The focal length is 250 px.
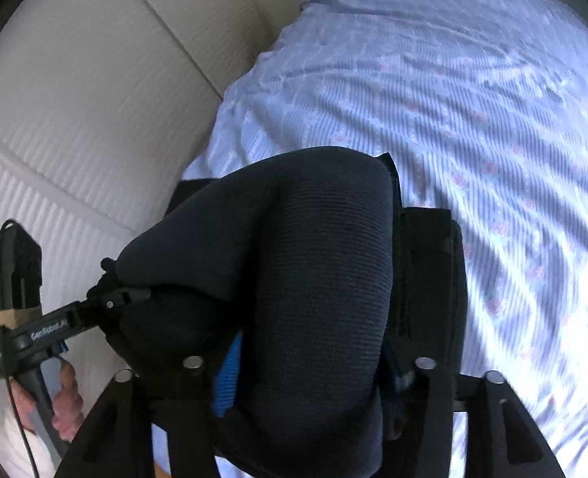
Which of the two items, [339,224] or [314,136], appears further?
[314,136]

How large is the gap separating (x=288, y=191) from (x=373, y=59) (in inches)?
16.89

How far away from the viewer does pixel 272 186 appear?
0.358 feet

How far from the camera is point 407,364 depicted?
7.5 cm

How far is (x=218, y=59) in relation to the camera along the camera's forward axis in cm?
118.2

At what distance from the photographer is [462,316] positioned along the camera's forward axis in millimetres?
146

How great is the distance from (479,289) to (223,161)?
0.41 m

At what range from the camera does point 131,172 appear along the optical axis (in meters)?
0.93

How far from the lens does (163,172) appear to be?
1.10m

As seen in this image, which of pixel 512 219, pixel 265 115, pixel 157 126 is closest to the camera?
pixel 512 219

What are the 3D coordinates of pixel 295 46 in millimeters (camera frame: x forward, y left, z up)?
(514, 4, 494)

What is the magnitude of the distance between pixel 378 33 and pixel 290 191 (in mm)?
587

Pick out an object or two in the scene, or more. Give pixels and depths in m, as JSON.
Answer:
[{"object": "pants", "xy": [314, 259], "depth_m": 0.094}]

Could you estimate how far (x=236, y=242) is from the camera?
116mm

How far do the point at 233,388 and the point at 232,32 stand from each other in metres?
1.80

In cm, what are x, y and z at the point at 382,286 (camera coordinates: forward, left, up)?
(9.1, -3.3, -1.8)

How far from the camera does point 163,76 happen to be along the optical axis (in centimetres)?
91.7

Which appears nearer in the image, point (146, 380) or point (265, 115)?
point (146, 380)
